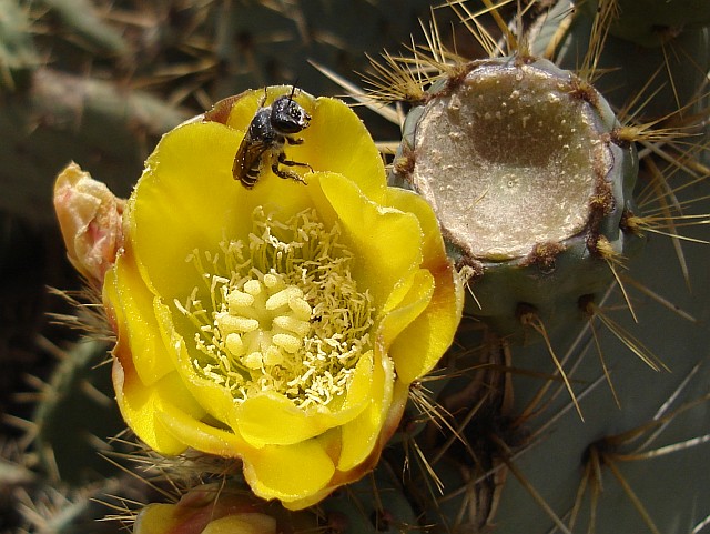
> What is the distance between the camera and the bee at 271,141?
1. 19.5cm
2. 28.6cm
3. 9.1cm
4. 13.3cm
1
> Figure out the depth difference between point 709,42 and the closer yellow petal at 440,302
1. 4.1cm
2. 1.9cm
1
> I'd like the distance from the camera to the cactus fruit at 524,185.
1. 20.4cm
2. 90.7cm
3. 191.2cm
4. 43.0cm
1
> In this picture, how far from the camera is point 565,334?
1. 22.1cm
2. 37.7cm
1
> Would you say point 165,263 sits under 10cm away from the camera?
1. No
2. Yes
1
